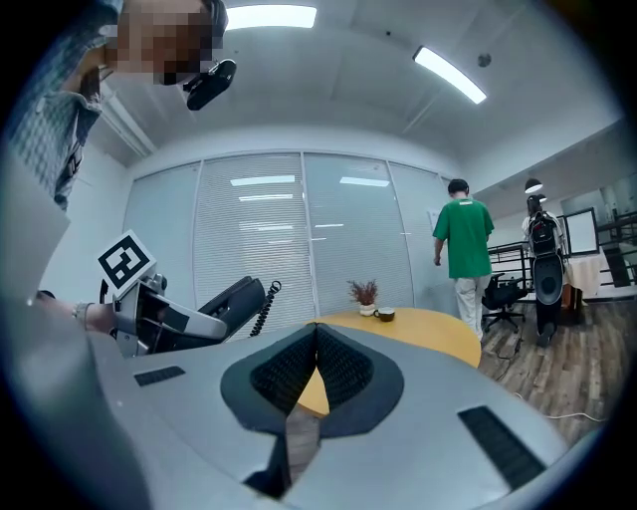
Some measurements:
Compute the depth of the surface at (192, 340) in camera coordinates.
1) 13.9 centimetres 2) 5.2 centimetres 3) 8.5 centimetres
1

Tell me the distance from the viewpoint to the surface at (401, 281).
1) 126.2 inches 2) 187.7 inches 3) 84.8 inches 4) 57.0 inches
4

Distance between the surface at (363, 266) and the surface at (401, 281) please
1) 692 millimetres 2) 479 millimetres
2

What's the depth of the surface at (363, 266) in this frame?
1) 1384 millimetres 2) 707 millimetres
1

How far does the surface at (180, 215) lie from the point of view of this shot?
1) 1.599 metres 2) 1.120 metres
2

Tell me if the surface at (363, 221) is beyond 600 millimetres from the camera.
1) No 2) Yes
2

